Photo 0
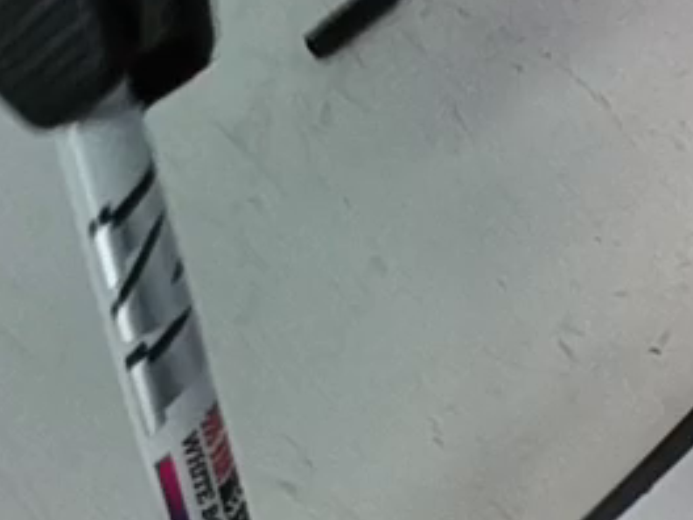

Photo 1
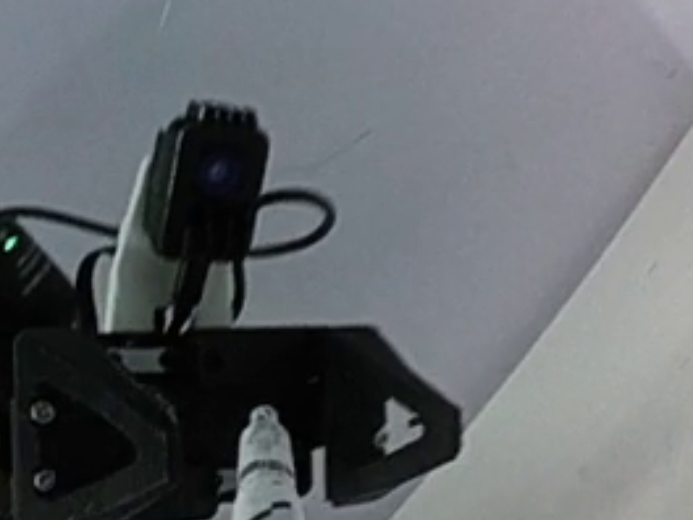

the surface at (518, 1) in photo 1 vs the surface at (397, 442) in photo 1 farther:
The surface at (518, 1) in photo 1
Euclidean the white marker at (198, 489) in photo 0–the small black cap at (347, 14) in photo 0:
27.5 cm
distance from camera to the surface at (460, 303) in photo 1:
86.1 cm
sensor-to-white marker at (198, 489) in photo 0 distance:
9.7 cm
